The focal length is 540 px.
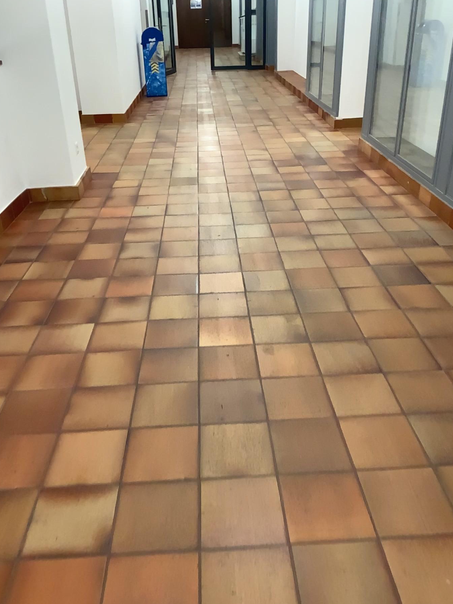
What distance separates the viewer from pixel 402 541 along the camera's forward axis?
1497 mm

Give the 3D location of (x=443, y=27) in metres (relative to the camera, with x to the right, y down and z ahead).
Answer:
(1.67, -2.11, 4.09)

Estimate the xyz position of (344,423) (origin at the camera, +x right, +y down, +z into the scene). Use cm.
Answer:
(42, 43, 193)

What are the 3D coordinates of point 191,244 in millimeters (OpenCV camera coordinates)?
(-226, -371, 3433)

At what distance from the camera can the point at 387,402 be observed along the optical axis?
6.63 feet

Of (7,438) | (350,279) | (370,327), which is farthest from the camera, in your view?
(350,279)

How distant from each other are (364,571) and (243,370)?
97cm

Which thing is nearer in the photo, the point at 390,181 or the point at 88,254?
the point at 88,254

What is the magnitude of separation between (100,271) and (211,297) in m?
0.74

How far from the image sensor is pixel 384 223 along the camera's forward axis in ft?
12.1

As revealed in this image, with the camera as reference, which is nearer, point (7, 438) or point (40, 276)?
point (7, 438)

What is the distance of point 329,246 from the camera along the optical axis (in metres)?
3.34

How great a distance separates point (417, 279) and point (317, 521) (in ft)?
5.67

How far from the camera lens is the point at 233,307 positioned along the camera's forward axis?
270cm

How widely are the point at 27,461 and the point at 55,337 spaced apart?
793 mm

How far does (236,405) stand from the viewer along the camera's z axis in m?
2.04

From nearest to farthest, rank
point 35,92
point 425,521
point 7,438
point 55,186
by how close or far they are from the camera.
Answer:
point 425,521 → point 7,438 → point 35,92 → point 55,186

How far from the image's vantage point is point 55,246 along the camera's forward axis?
3468 millimetres

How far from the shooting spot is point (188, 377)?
220cm

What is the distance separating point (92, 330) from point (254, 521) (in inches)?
51.4

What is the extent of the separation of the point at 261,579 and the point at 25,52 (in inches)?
147

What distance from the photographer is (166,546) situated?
1503 millimetres

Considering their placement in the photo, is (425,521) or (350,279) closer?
(425,521)
